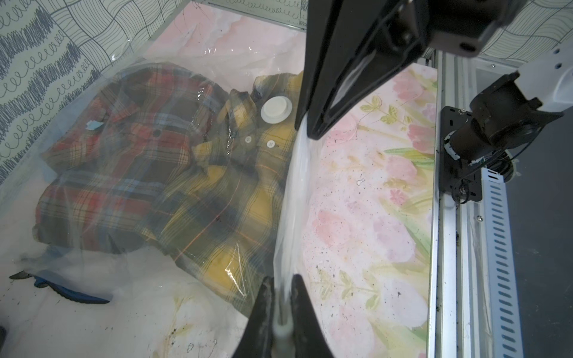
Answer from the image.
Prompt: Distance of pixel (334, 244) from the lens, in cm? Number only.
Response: 33.5

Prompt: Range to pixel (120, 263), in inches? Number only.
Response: 12.3

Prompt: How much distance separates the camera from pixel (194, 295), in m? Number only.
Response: 0.301

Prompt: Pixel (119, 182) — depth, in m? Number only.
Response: 0.301

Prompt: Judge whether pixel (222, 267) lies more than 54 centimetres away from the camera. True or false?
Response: False.

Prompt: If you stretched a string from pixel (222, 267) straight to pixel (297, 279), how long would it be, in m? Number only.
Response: 0.203

